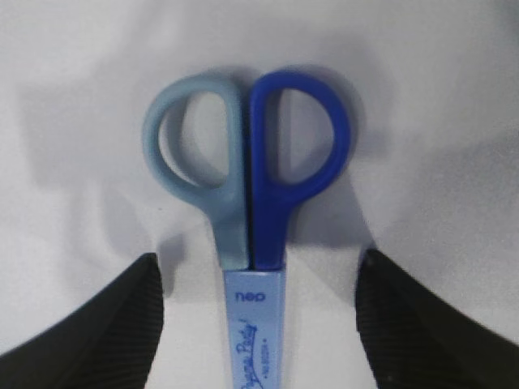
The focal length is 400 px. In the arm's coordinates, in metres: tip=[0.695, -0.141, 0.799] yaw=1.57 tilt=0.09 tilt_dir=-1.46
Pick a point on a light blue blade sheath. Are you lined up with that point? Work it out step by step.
Light blue blade sheath: pixel (255, 316)
Going straight down, the gripper lands at: (257, 262)
Error right in the image ≈ 0.000 m
Error up in the image ≈ -0.013 m
Image right, in the arm's axes = (cos(yaw), sin(yaw)) = (cos(1.57), sin(1.57)) = (0.001, 1.000)
Image up, in the arm's axes = (-sin(yaw), cos(yaw)) = (-1.000, 0.001)
Move = error right * image right + error up * image up = 0.000 * (0.001, 1.000) + (-0.013) * (-1.000, 0.001) = (0.013, 0.000) m
New position = tip + move = (0.695, -0.141) + (0.013, 0.000) = (0.708, -0.141) m
Distance to move = sqrt(0.013^2 + 0.000^2) = 0.013 m
Lined up (within 0.02 m)? 0.013 < 0.02, so yes
